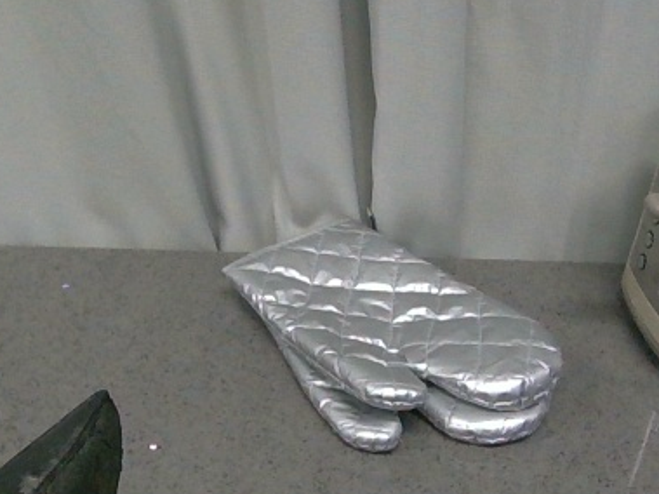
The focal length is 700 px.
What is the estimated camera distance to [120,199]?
67.1cm

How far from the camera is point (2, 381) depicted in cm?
51.7

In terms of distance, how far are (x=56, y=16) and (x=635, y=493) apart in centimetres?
56.7

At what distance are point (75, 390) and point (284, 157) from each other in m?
0.27

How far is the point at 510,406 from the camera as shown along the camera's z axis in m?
0.46

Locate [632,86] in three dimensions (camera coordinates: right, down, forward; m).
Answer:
(0.253, -0.134, 0.581)

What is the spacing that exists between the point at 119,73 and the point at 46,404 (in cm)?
28.2

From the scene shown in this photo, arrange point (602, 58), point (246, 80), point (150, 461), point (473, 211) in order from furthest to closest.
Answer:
point (473, 211) > point (246, 80) > point (602, 58) > point (150, 461)

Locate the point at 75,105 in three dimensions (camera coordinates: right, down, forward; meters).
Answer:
(-0.225, -0.125, 0.623)

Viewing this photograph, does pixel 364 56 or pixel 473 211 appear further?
pixel 473 211

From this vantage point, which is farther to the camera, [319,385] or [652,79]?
[652,79]

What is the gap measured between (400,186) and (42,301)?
33.5 centimetres

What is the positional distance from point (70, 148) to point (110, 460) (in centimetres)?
60.6

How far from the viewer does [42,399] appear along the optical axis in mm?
503

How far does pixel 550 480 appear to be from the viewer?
0.45 meters

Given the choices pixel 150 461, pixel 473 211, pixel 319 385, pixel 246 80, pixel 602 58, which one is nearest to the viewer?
pixel 150 461

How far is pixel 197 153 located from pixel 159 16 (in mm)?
126

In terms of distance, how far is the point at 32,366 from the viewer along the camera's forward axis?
21.01 inches

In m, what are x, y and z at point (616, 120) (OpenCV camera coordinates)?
(0.248, -0.109, 0.599)

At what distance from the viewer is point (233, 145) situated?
25.66 inches

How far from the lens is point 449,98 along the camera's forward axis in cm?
59.2

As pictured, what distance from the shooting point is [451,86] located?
1.925ft

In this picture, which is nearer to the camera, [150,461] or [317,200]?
[150,461]
